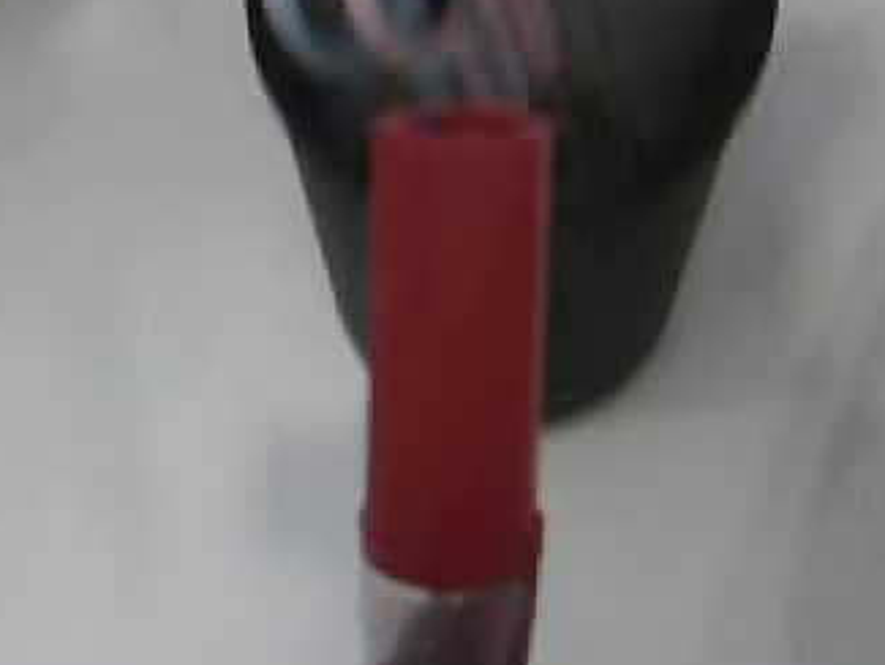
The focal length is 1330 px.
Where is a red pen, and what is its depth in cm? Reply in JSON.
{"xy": [461, 175], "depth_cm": 8.7}
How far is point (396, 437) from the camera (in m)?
0.095
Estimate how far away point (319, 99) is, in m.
0.210
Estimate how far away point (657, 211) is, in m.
0.214
